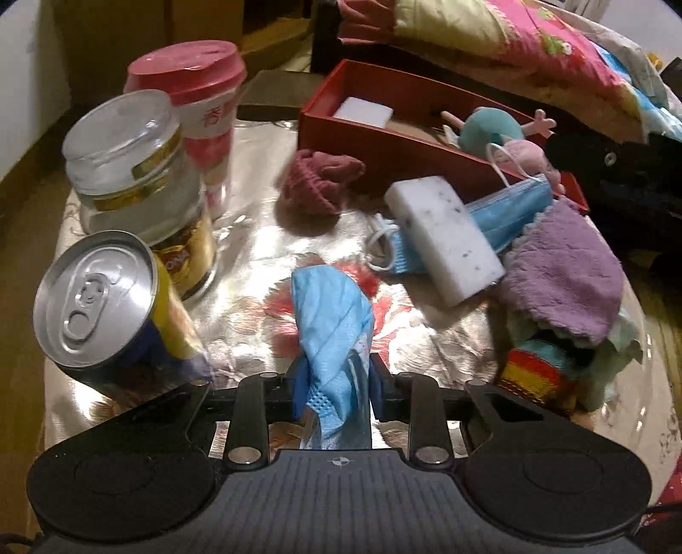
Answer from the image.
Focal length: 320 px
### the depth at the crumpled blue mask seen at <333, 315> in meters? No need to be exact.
0.14

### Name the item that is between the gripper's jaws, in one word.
Mask

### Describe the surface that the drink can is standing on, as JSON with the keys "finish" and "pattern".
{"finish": "shiny silver", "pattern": "red floral"}

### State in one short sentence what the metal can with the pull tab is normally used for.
It is normally used to hold a drink.

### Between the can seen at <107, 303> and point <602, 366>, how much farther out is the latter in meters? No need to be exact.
0.09

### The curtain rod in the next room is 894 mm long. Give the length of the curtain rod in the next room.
894 mm

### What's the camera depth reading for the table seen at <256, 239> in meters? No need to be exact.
0.24

